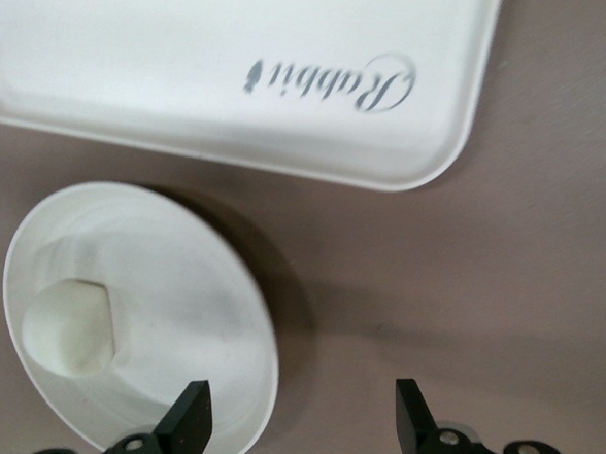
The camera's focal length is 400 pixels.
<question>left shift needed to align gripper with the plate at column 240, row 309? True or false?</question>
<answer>True.</answer>
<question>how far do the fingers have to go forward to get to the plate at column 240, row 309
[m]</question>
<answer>Roughly 0.082 meters.</answer>
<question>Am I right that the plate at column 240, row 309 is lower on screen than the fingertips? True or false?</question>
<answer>False.</answer>
